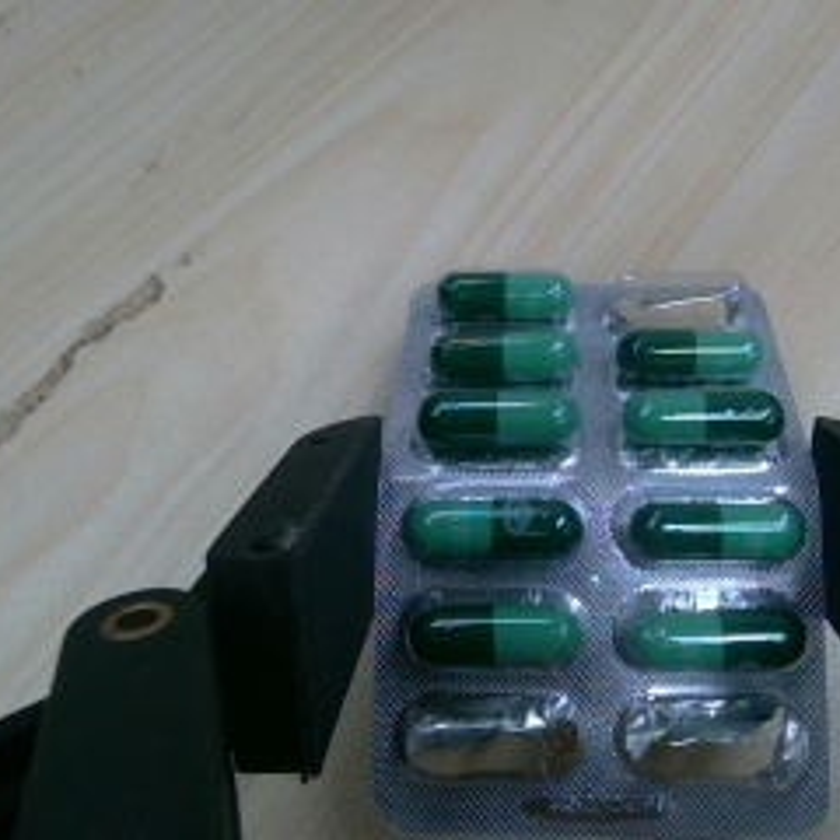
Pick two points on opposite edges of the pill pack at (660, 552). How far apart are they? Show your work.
Physical size ~ 4.9 cm
Edges: (379, 552), (820, 552)
Size in the image = 820 - 379 = 441 px
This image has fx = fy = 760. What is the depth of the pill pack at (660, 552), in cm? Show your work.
Distance from the camera = focal length * physical size / size in the image = 760 * 4.9 / 441 = 8.4 cm
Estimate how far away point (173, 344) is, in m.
0.14
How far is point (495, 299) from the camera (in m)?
0.10
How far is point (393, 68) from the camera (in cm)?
16.3
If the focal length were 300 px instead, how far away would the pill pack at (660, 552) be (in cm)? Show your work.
Distance from the camera = focal length * physical size / size in the image = 300 * 4.9 / 441 = 3.3 cm
